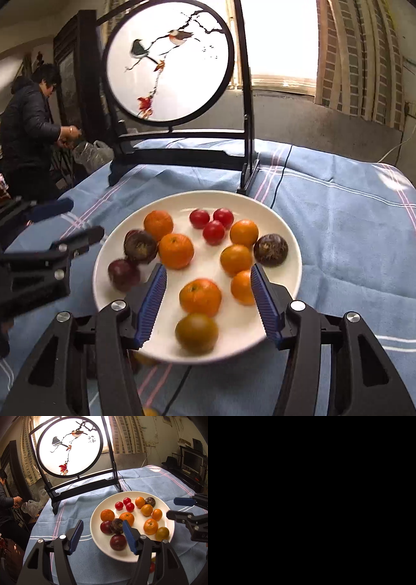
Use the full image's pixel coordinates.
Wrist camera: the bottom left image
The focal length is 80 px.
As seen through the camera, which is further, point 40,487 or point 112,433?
point 40,487

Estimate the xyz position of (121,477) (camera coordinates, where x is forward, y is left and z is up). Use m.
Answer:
(0.482, -0.118, 0.155)

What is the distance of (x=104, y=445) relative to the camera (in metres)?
0.841

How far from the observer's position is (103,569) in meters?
0.140

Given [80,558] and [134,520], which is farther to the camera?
[134,520]

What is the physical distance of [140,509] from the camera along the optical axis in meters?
0.259

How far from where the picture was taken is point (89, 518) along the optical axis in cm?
29.2

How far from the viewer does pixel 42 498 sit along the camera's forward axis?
0.871 metres

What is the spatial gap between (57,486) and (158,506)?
0.447 meters

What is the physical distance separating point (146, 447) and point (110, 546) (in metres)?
1.060

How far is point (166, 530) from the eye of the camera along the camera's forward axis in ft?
0.452

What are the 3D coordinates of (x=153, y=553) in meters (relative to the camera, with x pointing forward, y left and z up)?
(0.119, -0.110, -0.113)

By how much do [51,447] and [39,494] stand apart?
0.924 meters

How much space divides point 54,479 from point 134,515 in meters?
1.169

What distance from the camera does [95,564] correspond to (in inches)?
6.09

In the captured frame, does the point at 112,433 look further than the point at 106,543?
Yes

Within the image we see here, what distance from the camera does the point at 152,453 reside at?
86.2 centimetres
